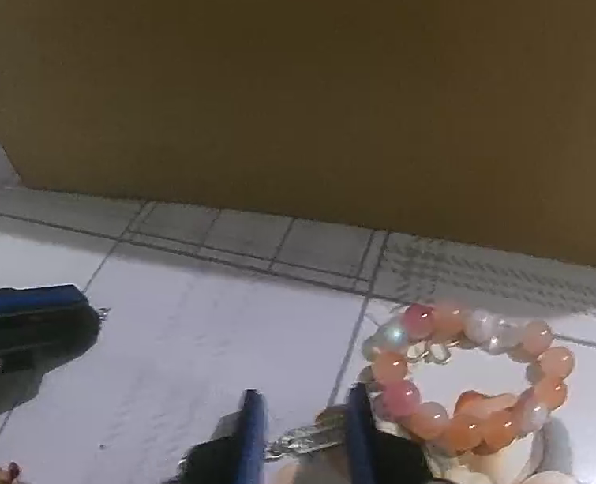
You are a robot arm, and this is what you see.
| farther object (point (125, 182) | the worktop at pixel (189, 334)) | point (125, 182) |
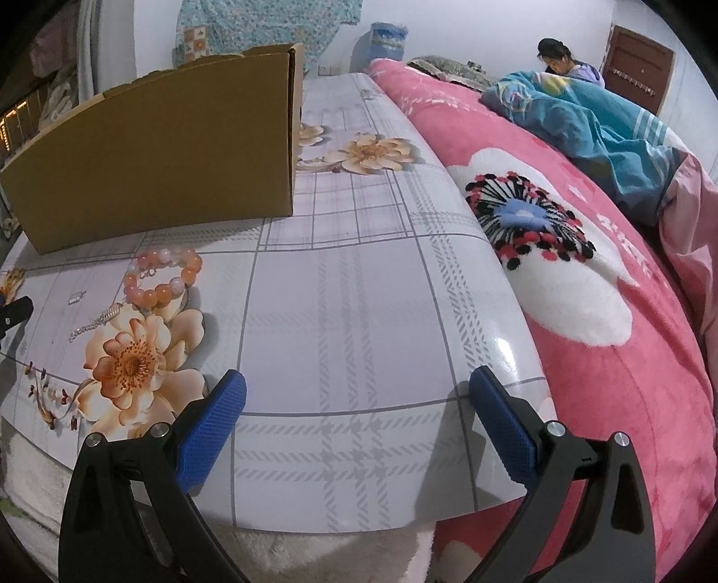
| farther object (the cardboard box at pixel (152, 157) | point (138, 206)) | point (138, 206) |
